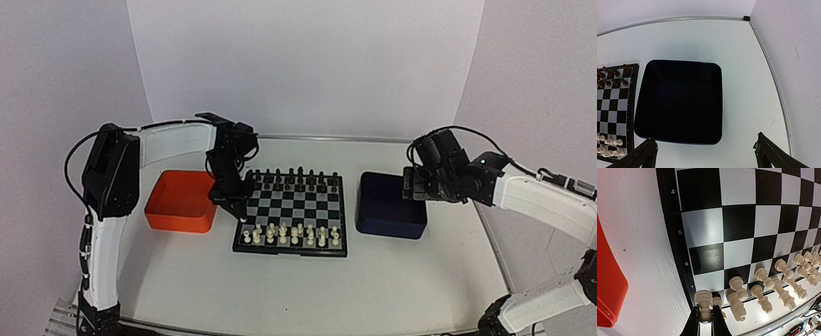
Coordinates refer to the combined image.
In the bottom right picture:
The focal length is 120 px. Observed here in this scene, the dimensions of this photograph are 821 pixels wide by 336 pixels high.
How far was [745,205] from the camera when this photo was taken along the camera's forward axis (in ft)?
0.304

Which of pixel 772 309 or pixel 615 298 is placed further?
pixel 772 309

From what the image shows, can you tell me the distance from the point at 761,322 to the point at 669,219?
1.156ft

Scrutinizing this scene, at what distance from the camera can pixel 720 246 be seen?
0.107 meters

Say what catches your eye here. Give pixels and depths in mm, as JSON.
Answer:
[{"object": "cream-white pawn", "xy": [704, 301], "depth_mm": 93}, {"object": "board", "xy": [737, 220], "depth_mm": 98}]

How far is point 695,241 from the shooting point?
0.332ft

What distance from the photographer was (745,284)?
141 mm

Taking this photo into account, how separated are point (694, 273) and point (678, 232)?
1.79 inches

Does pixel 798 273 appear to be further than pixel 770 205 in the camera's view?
Yes

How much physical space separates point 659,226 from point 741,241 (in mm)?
78

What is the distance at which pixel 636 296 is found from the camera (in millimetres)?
142

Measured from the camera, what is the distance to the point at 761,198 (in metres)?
0.091

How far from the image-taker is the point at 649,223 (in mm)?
100

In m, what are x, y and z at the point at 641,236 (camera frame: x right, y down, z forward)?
(-0.062, -0.014, 0.104)

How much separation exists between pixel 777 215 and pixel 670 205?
101 mm

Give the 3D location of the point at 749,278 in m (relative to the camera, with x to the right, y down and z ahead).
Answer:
(0.054, 0.035, 0.137)

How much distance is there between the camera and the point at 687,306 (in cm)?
16.6
